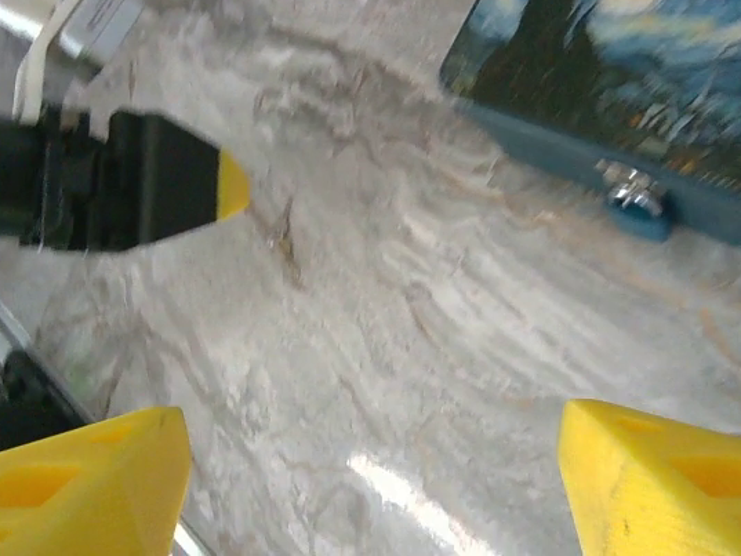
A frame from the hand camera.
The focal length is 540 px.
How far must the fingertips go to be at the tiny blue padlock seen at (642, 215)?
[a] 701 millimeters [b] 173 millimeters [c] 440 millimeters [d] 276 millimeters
b
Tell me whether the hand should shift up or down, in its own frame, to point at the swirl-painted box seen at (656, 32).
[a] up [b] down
a
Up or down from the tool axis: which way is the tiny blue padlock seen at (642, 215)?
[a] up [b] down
b
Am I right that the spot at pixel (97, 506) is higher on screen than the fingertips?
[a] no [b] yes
a
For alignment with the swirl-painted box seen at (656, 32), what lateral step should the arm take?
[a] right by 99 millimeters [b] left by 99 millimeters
a
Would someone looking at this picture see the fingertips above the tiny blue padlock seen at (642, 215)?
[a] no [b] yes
a
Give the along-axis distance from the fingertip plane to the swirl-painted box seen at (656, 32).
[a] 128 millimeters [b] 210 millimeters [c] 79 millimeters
a
